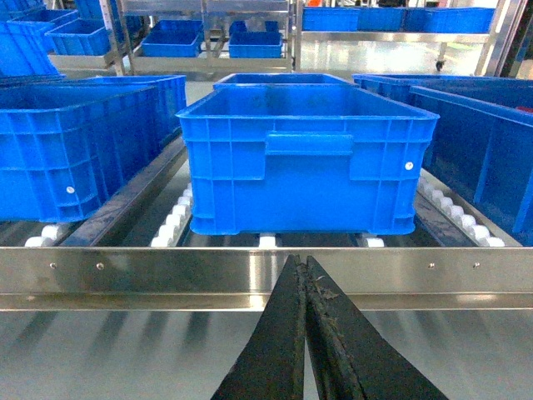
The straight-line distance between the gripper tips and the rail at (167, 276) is 360 mm.
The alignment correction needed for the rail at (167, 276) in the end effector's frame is 149 mm to the left and 219 mm down.
